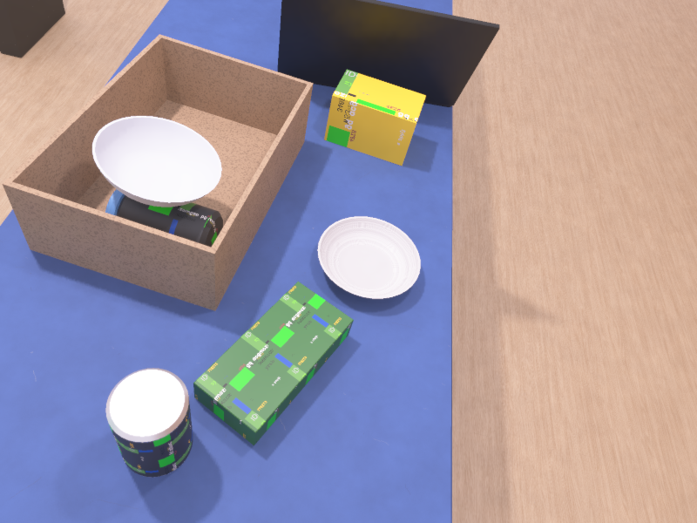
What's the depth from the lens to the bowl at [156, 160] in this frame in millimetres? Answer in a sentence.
That's 738mm.

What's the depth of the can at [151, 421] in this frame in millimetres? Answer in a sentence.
That's 498mm.

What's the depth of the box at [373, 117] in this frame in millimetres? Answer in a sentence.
That's 904mm.

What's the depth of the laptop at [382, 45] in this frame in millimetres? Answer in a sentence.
That's 953mm.

